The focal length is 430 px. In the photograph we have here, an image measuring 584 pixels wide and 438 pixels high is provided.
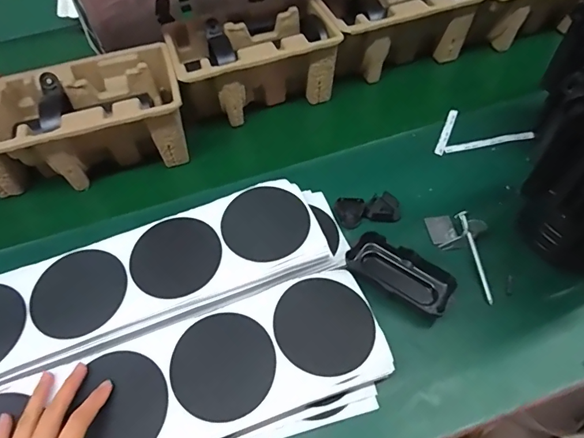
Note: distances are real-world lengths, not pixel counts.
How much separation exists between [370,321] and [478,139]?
317 mm

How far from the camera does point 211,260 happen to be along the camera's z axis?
43.5 cm

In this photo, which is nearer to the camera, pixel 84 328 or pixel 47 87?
pixel 84 328

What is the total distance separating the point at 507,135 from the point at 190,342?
1.576 feet

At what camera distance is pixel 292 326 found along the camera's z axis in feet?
1.332

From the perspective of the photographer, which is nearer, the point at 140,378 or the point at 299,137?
the point at 140,378

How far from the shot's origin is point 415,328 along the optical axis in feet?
1.421

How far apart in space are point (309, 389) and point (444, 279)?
17.4 cm

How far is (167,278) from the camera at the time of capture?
0.423 meters

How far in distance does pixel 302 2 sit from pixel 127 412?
592 millimetres

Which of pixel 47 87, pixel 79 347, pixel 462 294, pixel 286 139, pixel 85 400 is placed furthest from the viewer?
pixel 286 139

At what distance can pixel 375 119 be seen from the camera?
2.271ft

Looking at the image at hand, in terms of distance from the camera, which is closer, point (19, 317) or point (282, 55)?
point (19, 317)

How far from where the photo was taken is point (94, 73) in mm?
564

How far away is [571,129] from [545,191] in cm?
8.5

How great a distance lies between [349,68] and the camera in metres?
0.643

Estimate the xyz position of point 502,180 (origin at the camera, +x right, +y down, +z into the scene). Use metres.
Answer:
(0.261, -0.049, 0.541)

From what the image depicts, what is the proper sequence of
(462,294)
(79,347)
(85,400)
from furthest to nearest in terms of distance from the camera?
(462,294) > (79,347) > (85,400)

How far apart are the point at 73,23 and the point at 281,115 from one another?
0.515m

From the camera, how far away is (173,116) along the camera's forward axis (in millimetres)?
510

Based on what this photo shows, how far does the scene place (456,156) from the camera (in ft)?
1.854

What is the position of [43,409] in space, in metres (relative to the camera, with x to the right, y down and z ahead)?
(-0.208, 0.159, 0.352)

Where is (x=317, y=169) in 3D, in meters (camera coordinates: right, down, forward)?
(0.033, -0.065, 0.557)
